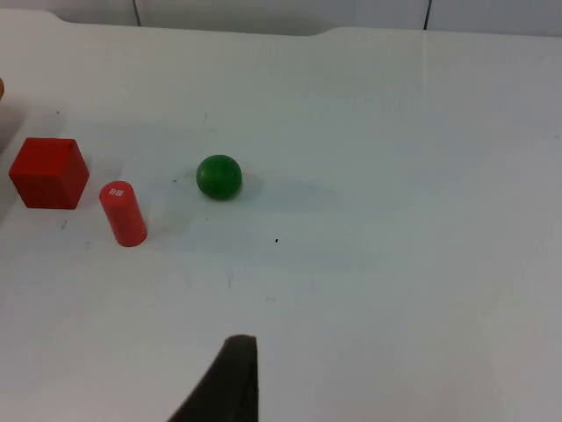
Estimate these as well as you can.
To reach the ball, which way would the red cube near (x=49, y=173) need to slide across the image, right or left?
Right.

If the robot picked up the cylinder, would it need to carry it left or right to reach the ball?
Right.

Does the ball measure over 11 cm across?
No.

Is the measured width of the cylinder below 5 cm?
Yes.

